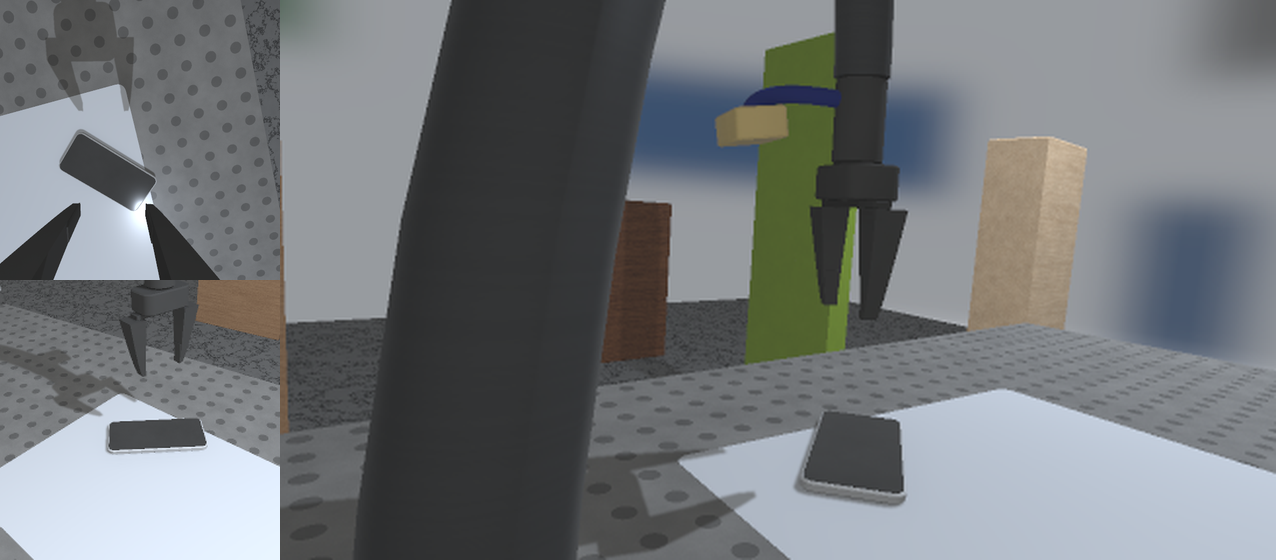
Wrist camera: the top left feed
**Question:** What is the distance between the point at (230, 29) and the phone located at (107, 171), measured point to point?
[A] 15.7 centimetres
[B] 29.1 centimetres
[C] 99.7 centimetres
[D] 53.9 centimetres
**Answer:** B

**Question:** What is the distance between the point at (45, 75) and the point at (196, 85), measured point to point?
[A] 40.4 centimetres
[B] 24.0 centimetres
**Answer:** B

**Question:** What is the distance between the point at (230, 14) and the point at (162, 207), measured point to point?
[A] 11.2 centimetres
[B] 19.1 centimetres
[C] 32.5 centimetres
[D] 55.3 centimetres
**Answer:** C

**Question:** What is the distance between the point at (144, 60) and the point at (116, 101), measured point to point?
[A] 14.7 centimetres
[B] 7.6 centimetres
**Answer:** B

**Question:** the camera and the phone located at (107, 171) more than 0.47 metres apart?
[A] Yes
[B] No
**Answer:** B

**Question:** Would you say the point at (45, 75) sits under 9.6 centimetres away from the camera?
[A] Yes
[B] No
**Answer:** B

